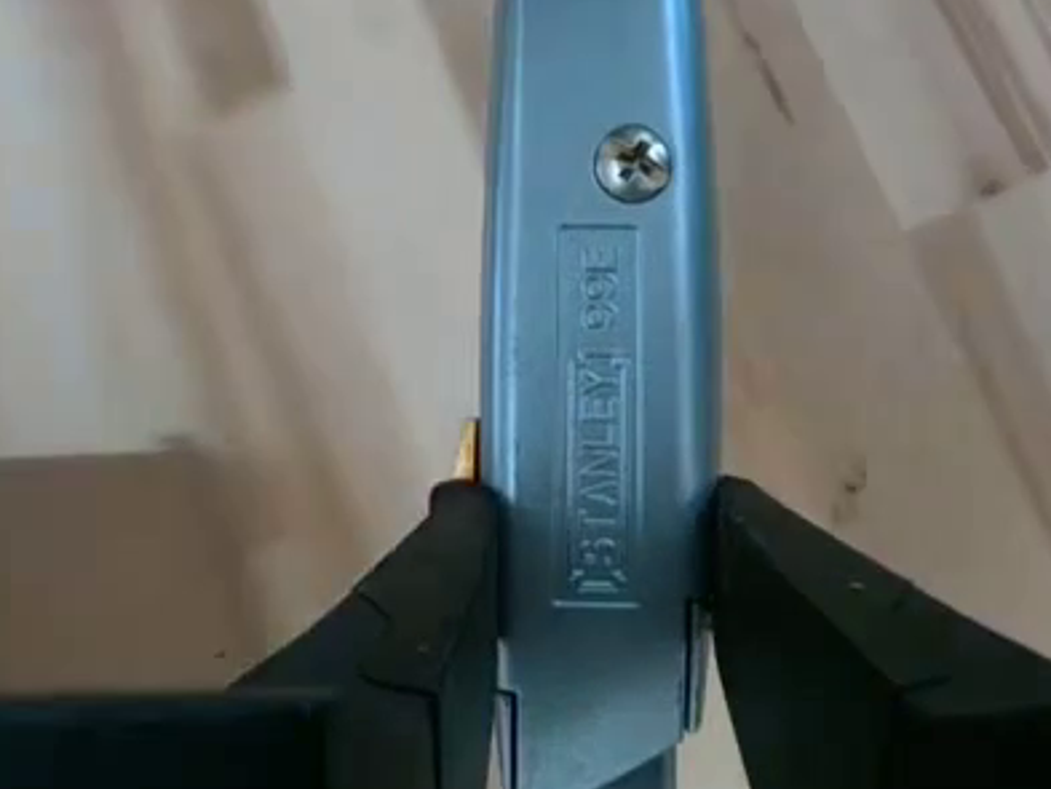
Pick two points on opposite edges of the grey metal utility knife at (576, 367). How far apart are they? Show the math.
Physical size ≈ 2.7 cm
Opposite edges: (485, 367), (718, 367)
Size in pixels = 718 - 485 = 233 px
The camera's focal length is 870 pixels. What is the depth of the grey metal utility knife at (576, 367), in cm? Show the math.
Depth = focal length × physical size / size in pixels = 870 × 2.7 / 233 = 10.1 cm
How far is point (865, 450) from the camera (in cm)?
20.4
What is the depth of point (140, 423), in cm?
26.6
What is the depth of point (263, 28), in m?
0.261
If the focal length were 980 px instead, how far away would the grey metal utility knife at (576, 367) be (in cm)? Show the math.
Depth = focal length × physical size / size in pixels = 980 × 2.7 / 233 = 11.4 cm
